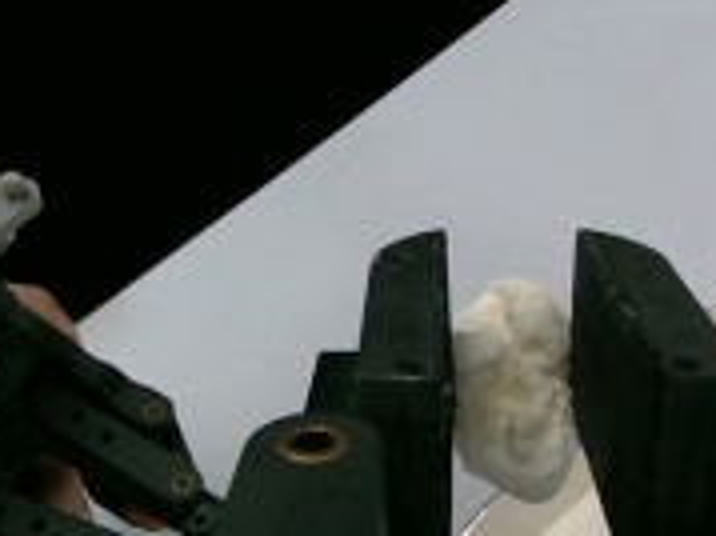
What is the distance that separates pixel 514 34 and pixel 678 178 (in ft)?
0.698

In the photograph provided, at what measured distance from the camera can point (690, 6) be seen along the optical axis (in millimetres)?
436

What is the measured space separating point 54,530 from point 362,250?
0.250 metres

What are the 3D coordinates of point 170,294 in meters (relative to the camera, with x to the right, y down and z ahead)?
(-0.107, 0.015, 0.516)

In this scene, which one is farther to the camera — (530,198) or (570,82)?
(570,82)

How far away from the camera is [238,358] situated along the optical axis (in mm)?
426

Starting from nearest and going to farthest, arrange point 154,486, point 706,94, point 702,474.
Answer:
point 702,474 → point 154,486 → point 706,94

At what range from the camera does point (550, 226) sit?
1.204 feet

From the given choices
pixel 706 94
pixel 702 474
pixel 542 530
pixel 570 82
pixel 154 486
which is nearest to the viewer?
pixel 702 474

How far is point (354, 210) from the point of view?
47.2 centimetres

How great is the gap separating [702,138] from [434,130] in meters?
0.172

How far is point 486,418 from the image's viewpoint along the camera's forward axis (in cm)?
9.1

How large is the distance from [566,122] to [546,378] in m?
0.349

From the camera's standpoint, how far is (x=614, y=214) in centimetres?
34.9

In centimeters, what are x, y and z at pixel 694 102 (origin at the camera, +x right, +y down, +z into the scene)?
(15.1, -7.4, 37.4)

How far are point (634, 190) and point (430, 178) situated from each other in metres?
0.126

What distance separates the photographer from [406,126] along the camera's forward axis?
0.511 metres

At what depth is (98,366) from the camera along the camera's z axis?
9.12 inches

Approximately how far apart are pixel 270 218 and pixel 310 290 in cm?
9.6

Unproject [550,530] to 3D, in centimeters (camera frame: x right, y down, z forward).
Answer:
(5.8, 7.9, 25.8)

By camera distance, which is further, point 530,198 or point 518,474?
point 530,198

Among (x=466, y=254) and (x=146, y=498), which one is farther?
(x=466, y=254)

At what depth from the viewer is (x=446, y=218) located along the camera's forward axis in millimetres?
417
